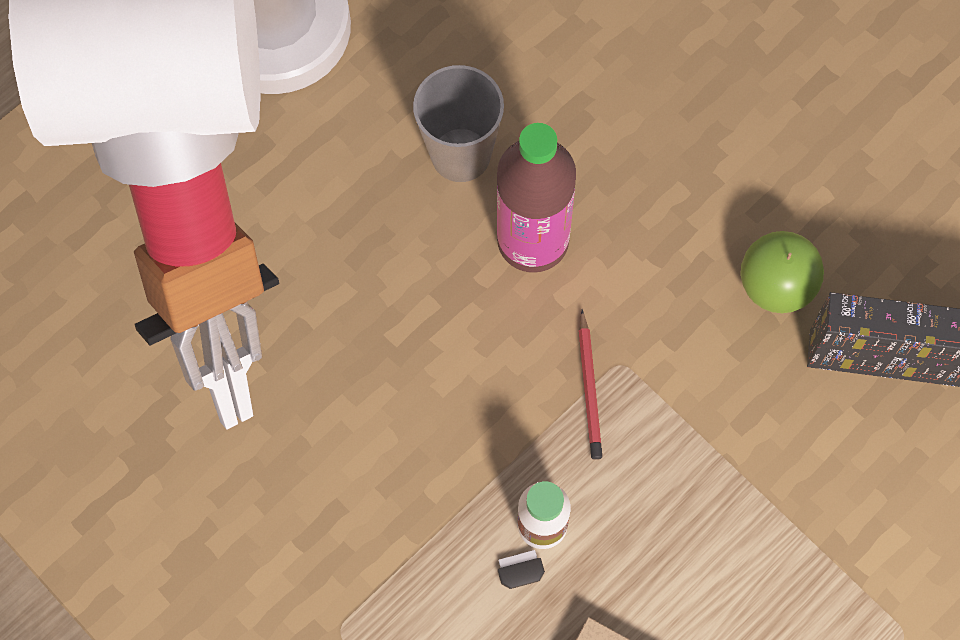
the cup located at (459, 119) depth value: 1.56 meters.
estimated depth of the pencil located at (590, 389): 1.48 meters.
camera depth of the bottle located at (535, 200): 1.38 meters.
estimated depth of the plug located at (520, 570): 1.43 meters.
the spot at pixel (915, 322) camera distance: 1.41 meters.
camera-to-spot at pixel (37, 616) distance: 2.37 meters.
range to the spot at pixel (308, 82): 1.58 meters.
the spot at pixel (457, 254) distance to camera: 1.53 meters.
